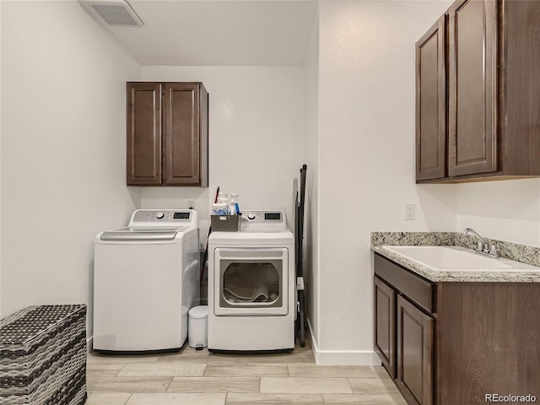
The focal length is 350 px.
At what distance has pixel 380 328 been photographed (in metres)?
2.39

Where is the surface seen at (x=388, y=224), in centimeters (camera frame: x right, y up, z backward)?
(88, -16, -258)

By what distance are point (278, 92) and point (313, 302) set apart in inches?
89.5

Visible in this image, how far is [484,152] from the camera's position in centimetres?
171

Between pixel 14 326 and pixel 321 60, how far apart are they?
2.51 m

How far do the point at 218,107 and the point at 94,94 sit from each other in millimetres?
1324

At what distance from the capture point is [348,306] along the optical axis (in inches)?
102

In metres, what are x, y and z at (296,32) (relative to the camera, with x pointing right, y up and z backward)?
(0.23, 1.49, -3.05)

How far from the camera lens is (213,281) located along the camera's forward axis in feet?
9.07

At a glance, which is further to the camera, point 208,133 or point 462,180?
point 208,133

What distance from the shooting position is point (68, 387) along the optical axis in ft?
6.33

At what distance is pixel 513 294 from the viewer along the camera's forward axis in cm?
159

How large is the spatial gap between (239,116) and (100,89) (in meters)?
1.41

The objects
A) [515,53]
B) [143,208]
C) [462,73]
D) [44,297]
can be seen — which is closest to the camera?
[515,53]

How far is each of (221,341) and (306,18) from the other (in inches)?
106

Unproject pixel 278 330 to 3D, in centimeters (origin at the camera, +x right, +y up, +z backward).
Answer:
(7, -102, -276)

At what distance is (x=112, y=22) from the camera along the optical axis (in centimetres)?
290

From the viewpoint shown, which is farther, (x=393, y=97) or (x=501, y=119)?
(x=393, y=97)

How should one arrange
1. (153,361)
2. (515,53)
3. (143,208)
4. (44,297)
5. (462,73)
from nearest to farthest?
(515,53), (462,73), (44,297), (153,361), (143,208)

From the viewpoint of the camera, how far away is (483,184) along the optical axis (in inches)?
90.0

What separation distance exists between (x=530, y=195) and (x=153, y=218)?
9.96 feet

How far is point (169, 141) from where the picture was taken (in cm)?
345
